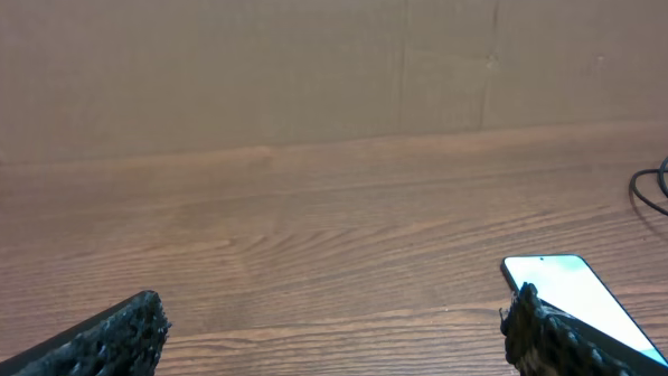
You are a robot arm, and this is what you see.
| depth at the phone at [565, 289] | 303 mm |
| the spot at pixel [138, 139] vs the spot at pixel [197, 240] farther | the spot at pixel [138, 139] |
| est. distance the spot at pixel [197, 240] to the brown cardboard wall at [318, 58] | 329 mm |
